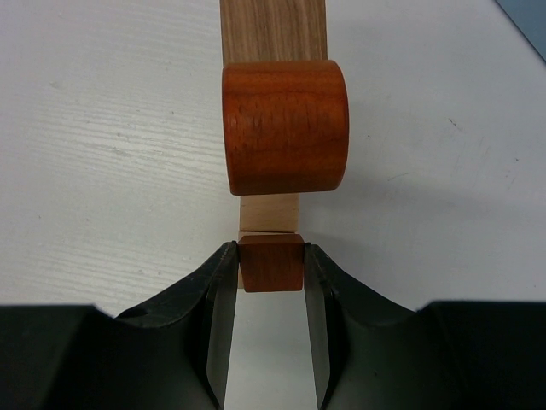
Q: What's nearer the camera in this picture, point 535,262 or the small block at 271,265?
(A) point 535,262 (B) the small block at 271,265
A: B
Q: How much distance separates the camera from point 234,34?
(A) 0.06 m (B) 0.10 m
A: B
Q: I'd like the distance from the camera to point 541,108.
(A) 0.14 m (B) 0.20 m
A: B
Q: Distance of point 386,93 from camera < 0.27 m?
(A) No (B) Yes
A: B
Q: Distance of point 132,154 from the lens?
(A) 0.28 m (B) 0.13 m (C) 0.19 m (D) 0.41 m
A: C
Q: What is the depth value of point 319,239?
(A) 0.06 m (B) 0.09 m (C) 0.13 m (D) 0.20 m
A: D
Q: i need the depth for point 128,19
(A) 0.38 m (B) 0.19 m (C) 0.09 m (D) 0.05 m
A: B
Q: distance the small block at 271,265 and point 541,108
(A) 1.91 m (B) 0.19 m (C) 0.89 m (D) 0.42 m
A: B
